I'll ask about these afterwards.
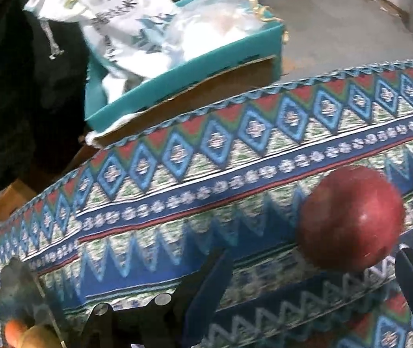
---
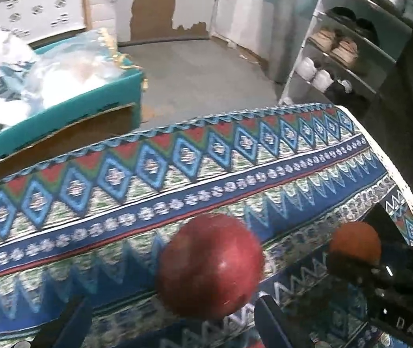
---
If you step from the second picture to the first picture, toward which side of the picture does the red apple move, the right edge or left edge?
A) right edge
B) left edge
A
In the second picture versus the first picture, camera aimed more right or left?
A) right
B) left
A
